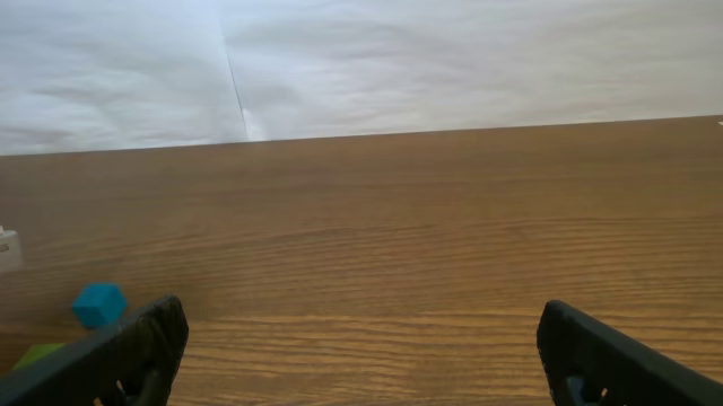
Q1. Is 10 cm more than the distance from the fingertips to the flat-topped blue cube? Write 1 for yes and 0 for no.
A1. 0

